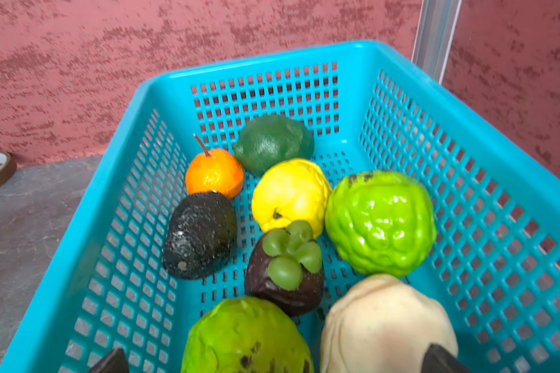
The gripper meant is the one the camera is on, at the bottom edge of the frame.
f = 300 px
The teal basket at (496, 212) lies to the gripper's right.
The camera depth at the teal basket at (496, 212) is 7.0 in.
